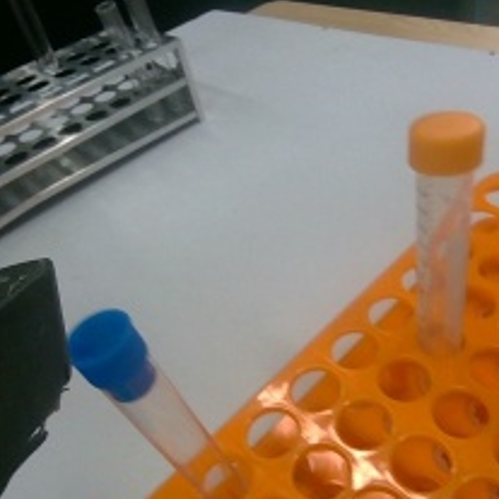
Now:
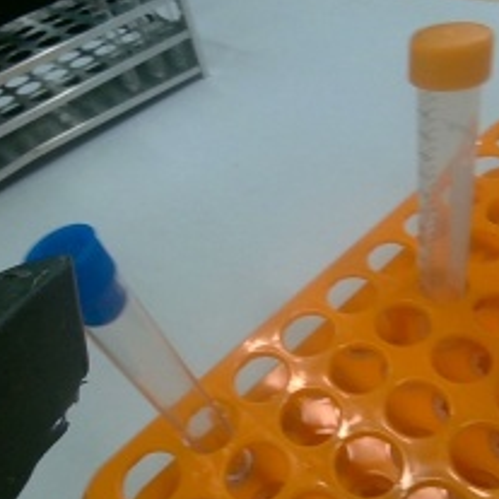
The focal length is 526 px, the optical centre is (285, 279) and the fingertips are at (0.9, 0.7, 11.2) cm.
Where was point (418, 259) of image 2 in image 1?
[416, 316]
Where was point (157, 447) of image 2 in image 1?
out of view
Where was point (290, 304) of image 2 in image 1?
[297, 360]
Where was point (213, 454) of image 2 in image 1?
out of view
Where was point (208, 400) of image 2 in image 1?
[222, 456]
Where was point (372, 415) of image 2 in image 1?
[379, 471]
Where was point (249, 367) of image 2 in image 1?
[260, 422]
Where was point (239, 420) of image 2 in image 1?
[253, 476]
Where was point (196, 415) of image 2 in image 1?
[211, 471]
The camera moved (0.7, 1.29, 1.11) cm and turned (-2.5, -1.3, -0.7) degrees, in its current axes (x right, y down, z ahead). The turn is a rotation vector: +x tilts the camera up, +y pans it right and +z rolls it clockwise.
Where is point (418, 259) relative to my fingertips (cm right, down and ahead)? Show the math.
In image 1: (416, 316)
Lens distortion: small
Without the rotation = (416, 316) rotated by (2.5, 1.3, 0.7) degrees = (428, 295)
Parallax in y = 295 - 259 = 36 px
Pixels from centre = 295 - 279 = 16 px
Depth = (focal length * move down - pixels from centre * move ahead) / parallax = (526 * 1.29 - 16 * 1.11) / 36 = (678.54 - 17.76) / 36 = 660.78 / 36 = 18.4 cm
Right of the camera = (x - centre x) * depth / focal length = (418 - 285) * 18.4 / 526 = 4.7 cm
Down from the camera = (y - centre y) * depth / focal length = (259 - 279) * 18.4 / 526 = -0.7 cm
Offset = (right, down, depth) - fingertips = (4.7, -0.7, 18.4) - (0.9, 0.7, 11.2) = (3.8, -1.4, 7.2) cm
Between the fingers? no
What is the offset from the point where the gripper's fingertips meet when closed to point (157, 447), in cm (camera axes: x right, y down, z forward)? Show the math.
In image 1: out of view, so can't triangulate
Estimated depth ≈ 15.9 cm
Right of the camera = (x - centre x) * depth / focal length = (157 - 285) * 15.9 / 526 = -3.9 cm
Down from the camera = (y - centre y) * depth / focal length = (447 - 279) * 15.9 / 526 = 5.1 cm
Offset = (right, down, depth) - fingertips = (-3.9, 5.1, 15.9) - (0.9, 0.7, 11.2) = (-4.8, 4.4, 4.7) cm
Between the fingers? no
